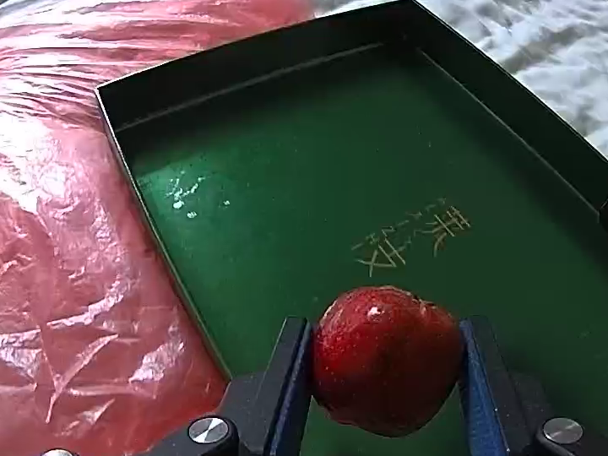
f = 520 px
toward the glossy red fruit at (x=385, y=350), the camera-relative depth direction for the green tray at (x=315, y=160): closer
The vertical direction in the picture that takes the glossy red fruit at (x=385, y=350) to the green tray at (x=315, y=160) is up.
